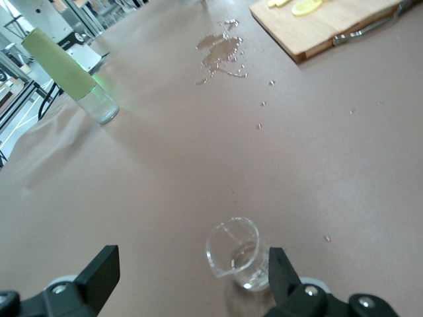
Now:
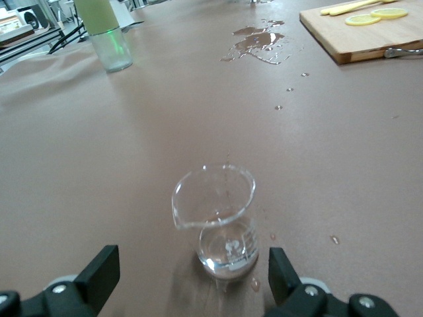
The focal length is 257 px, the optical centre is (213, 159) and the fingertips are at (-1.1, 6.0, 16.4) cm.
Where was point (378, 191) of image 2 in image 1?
[352, 188]
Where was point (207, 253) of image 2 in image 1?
[243, 280]
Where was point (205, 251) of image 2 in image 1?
[241, 280]
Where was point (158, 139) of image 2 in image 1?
[172, 184]
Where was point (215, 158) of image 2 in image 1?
[222, 190]
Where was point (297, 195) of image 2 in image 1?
[293, 209]
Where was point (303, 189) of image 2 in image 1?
[295, 202]
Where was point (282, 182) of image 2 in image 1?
[279, 199]
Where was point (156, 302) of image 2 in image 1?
out of view
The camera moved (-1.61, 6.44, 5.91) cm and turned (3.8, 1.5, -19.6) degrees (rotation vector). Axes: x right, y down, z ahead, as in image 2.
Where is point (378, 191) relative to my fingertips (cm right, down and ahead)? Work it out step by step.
Match in image 1: (352, 188)
Lens distortion: small
Corrected for the turn = (352, 188) rotated by (-3.8, -1.5, 19.6) degrees = (325, 249)
Shift in y = 249 − 191 = 58 px
Pixels from centre = 249 − 159 = 90 px
Depth = (focal length × move down − pixels from centre × move ahead) / shift = (257 × 6.44 − 90 × 5.91) / 58 = (1655.08 − 531.9) / 58 = 1123.18 / 58 = 19.4 cm
Right of the camera ≈ 12.6 cm
Down from the camera ≈ 2.4 cm
Offset = (right, down, depth) − fingertips = (12.6, 2.4, 19.4) − (-1.1, 6.0, 16.4) = (13.7, -3.6, 3.0) cm
Is that point where the fingertips would close? no
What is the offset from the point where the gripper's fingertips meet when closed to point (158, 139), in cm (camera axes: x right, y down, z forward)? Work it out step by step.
Match in image 1: (172, 184)
Lens distortion: small
Corrected for the turn = (172, 184) rotated by (-3.8, -1.5, 19.6) degrees = (156, 185)
Shift in y = 185 − 139 = 46 px
Pixels from centre = 185 − 159 = 26 px
Depth = (focal length × move down − pixels from centre × move ahead) / shift = (257 × 6.44 − 26 × 5.91) / 46 = (1655.08 − 153.66) / 46 = 1501.42 / 46 = 32.6 cm
Right of the camera = (x − centre x) × depth / focal length = (158 − 213) × 32.6 / 257 = -7.0 cm
Down from the camera = (y − centre y) × depth / focal length = (139 − 159) × 32.6 / 257 = -2.5 cm
Offset = (right, down, depth) − fingertips = (-7.0, -2.5, 32.6) − (-1.1, 6.0, 16.4) = (-5.9, -8.5, 16.2) cm
Is that point where the fingertips would close? no
